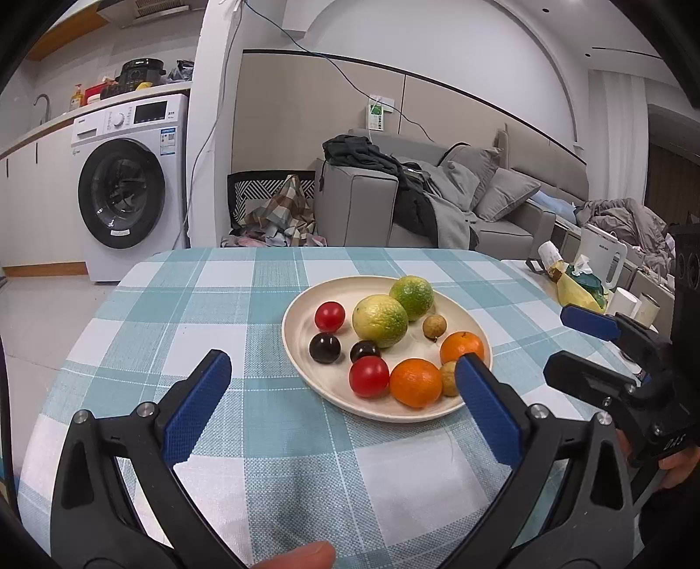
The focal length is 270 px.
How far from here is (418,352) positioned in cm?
24.2

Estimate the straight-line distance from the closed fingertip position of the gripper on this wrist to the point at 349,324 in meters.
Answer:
0.138

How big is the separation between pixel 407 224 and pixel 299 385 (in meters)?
0.904

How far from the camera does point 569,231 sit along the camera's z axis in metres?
0.931

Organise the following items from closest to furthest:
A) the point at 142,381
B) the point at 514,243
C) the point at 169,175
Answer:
the point at 142,381 → the point at 169,175 → the point at 514,243

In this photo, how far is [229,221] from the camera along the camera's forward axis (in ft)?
4.643

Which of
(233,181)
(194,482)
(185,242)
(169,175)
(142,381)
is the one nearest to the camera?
(194,482)

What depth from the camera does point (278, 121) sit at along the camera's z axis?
1.296 meters

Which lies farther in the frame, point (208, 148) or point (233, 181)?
point (233, 181)

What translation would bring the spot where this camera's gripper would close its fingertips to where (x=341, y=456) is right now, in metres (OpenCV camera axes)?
(0.001, 0.084, 0.016)

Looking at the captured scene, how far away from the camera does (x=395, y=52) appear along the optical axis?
1232mm

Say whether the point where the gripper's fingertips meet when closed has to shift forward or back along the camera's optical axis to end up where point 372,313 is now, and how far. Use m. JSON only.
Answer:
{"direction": "forward", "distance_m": 0.095}

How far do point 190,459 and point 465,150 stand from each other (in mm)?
1626

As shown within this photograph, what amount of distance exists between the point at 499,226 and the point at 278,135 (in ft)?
4.334

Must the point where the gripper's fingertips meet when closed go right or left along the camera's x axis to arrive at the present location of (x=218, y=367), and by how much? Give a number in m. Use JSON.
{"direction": "left", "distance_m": 0.050}

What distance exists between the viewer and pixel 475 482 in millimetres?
123

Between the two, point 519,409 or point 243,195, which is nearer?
point 519,409

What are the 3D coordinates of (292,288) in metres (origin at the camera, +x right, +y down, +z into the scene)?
(-0.059, 0.017, 0.328)

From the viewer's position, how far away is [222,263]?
365 millimetres

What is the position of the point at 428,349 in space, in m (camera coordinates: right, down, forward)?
(0.086, 0.073, 0.247)

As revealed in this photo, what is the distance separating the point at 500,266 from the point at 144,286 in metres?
0.611

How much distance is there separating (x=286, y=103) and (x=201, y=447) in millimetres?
1564

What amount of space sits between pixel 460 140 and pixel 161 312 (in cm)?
196.9

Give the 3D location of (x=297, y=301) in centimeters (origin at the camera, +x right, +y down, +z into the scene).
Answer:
(-4.2, 2.6, 25.9)

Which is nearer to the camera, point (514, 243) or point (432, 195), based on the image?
point (432, 195)

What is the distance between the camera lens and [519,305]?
345mm

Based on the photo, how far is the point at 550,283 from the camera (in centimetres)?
65.9
